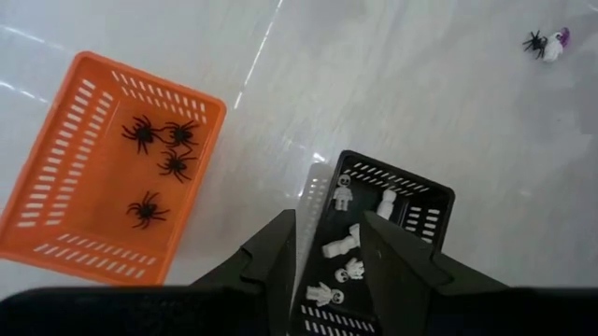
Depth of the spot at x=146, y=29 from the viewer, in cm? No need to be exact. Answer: The distance between the lens and the spot at x=146, y=29 is 28 centimeters.
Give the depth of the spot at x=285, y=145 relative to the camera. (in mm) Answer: The distance between the lens and the spot at x=285, y=145 is 298 millimeters.
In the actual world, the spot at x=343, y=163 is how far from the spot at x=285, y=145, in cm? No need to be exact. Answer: The spot at x=343, y=163 and the spot at x=285, y=145 are 6 centimeters apart.
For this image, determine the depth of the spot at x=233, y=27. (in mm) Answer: In camera coordinates, the spot at x=233, y=27 has a depth of 296 millimeters.
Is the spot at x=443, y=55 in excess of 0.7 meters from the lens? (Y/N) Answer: N
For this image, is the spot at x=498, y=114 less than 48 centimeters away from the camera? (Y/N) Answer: Y
